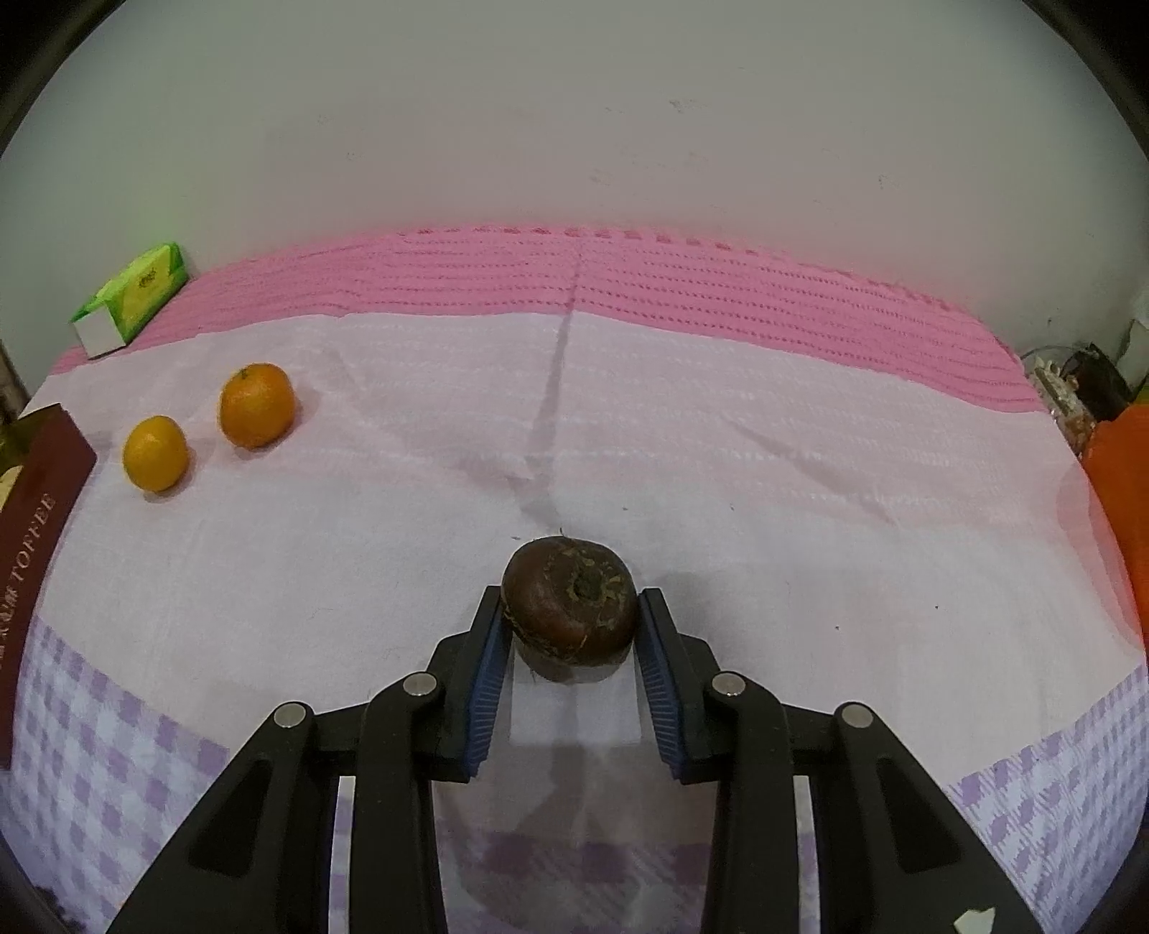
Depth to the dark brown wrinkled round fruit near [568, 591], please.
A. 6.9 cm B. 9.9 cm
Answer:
B.
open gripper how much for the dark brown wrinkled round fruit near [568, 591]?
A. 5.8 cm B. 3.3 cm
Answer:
B.
